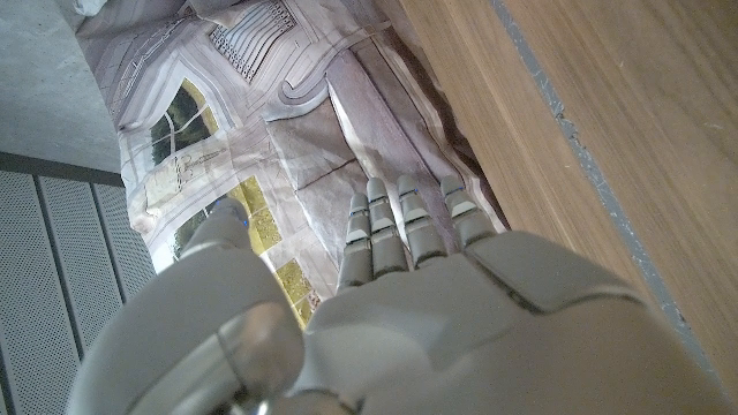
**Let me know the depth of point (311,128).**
Its depth is about 0.594 metres.

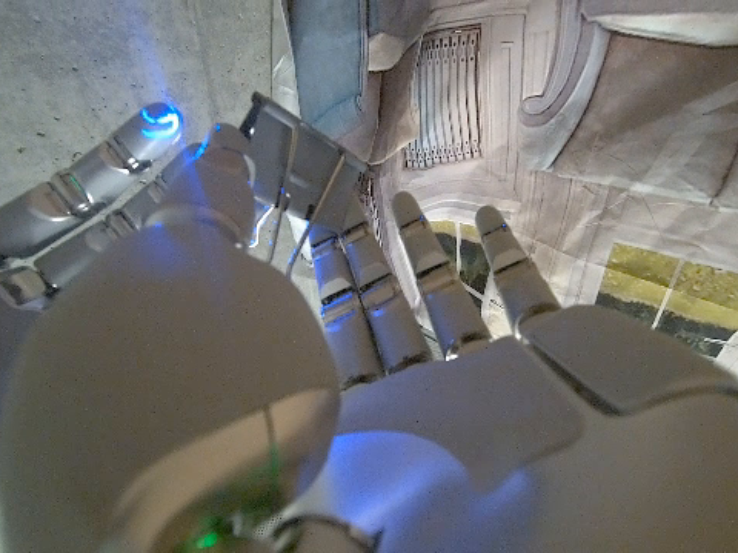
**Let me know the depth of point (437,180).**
Its depth is about 0.617 metres.

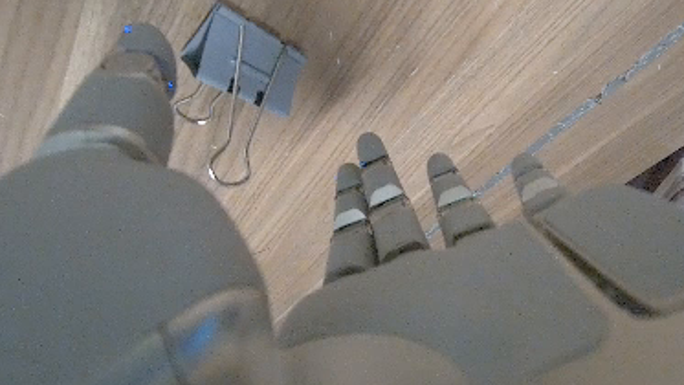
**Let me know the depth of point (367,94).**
Its depth is about 0.255 metres.

